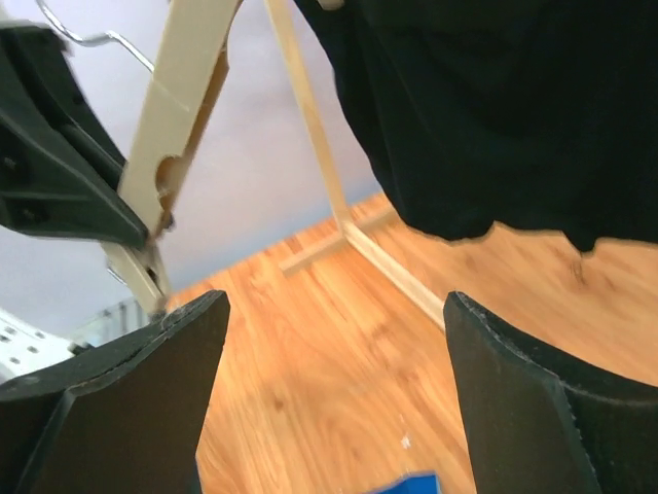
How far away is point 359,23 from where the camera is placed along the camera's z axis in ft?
1.08

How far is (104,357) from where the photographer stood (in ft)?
0.30

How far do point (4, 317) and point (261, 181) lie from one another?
1.474 feet

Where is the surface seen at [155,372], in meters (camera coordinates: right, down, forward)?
(-0.037, 0.027, 0.098)

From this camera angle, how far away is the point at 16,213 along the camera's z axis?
246 mm

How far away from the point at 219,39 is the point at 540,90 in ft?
0.70

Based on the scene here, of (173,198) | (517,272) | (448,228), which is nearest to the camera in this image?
(173,198)

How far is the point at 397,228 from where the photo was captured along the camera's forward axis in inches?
31.00

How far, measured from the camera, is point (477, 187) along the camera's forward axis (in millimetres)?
348

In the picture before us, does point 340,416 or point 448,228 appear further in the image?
point 340,416

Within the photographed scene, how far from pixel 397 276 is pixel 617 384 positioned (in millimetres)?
584

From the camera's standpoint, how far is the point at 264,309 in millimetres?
725

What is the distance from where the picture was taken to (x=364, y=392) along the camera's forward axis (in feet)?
1.80

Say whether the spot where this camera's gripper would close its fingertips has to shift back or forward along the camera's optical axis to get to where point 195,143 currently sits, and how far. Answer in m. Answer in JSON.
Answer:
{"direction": "forward", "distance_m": 0.052}

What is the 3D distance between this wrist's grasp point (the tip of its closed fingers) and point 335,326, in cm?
50.9

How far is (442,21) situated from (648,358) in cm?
43.9

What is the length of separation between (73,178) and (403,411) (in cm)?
42.2

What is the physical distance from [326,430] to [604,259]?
1.452ft

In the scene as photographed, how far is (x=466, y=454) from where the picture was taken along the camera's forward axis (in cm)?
45.2

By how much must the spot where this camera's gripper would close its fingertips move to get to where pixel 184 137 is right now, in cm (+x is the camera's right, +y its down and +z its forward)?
(-6.4, -6.6, 4.3)

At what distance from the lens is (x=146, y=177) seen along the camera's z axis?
0.22m

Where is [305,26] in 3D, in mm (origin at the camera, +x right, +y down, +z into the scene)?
(-37, -362, 724)

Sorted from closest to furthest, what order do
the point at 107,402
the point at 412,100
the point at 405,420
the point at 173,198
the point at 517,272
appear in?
the point at 107,402, the point at 173,198, the point at 412,100, the point at 405,420, the point at 517,272

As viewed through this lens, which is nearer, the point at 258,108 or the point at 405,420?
the point at 405,420

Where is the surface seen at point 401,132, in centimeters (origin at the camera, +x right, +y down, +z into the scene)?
(6.1, -9.5, 36.5)

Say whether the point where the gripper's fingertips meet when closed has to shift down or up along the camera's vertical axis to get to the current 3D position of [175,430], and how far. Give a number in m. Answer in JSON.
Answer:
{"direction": "down", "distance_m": 0.025}

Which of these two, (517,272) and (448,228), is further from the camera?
(517,272)
